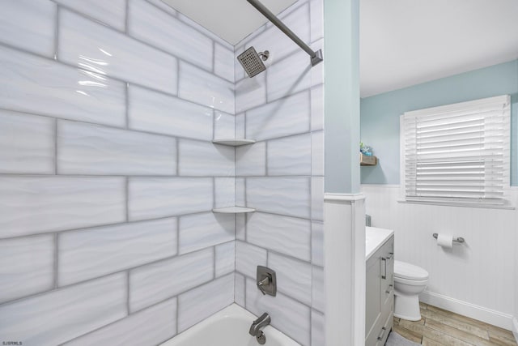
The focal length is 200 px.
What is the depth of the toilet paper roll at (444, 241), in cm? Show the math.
Endpoints: (436, 240), (453, 240)
Actual size: about 16.5 cm
Size in pixels = 453 - 436 = 17 px
Depth = focal length * actual size / size in pixels = 200 * 16.5 / 17 = 194.1 cm
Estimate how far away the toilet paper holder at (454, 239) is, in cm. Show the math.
Endpoints: (432, 235), (464, 240)
Actual size: about 32.7 cm
Size in pixels = sqrt((464 - 432)^2 + (240 - 235)^2) = 32 px
Depth = focal length * actual size / size in pixels = 200 * 32.7 / 32 = 204.4 cm
